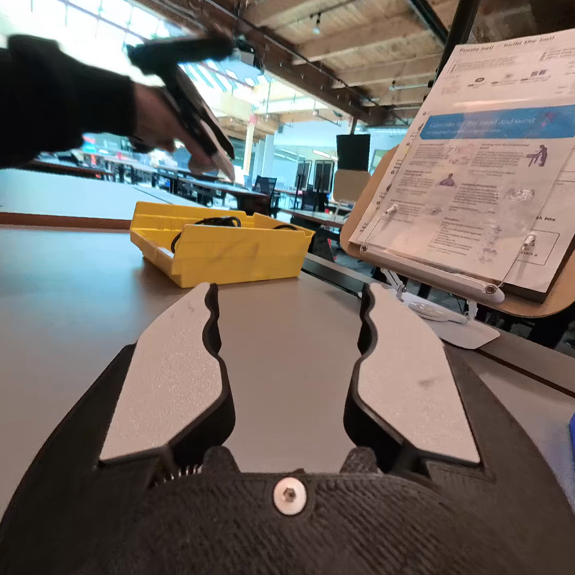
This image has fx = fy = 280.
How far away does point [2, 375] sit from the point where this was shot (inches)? 8.6 in.
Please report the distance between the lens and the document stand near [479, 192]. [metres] 0.420 m.
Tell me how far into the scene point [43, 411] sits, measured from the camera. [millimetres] 194 mm.
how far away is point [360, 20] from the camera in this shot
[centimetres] 457.8 cm.
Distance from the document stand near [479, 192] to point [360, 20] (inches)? 228.7 in.
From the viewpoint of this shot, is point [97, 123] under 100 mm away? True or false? False.
